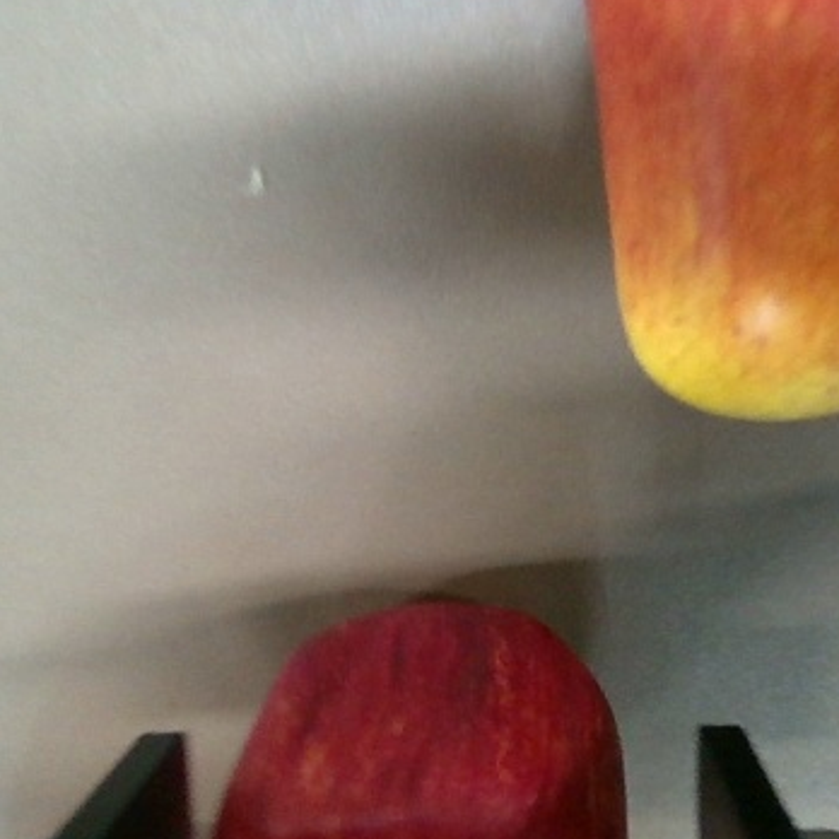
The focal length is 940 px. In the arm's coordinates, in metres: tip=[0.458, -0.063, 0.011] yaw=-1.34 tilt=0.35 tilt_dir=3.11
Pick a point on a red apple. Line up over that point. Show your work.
Red apple: at (418, 791)
Where the gripper would land: (447, 756)
Offset right in the picture ≈ 0.002 m
Offset up in the picture ≈ 0.025 m, after correcting for the viewing angle (in raw pixels, the point is below the landing spot)
Picture right, in the arm's axes = (cos(yaw), sin(yaw)) = (cos(-1.34), sin(-1.34)) = (0.229, -0.973)
Picture up, in the arm's axes = (-sin(yaw), cos(yaw)) = (0.973, 0.229)
Move = offset right · picture right + offset up · picture up = 0.002 · (0.229, -0.973) + 0.025 · (0.973, 0.229) = (0.025, 0.004) m
Goal = tip + move = (0.458, -0.063) + (0.025, 0.004) = (0.483, -0.059) m
Distance to move = √(0.025² + 0.004²) = 0.025 m
Lined up to begin with (within 0.02 m)? 0.025 ≥ 0.02, so no
